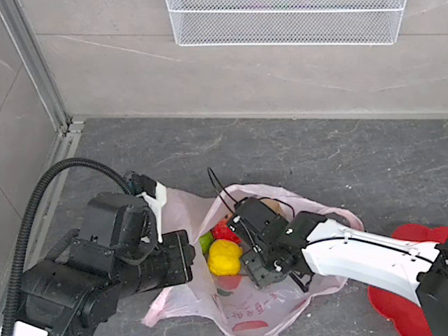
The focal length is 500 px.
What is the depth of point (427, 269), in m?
0.547
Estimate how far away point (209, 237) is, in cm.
97.1
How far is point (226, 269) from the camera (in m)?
0.933
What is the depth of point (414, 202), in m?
1.076
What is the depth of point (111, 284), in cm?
50.7
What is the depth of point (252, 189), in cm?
83.4
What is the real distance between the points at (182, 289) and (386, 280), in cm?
30.7
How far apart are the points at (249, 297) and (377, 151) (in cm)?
47.5
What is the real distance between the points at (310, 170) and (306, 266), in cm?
47.2
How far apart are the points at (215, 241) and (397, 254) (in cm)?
45.5
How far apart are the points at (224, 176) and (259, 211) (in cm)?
39.4
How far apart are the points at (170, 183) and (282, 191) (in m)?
0.363
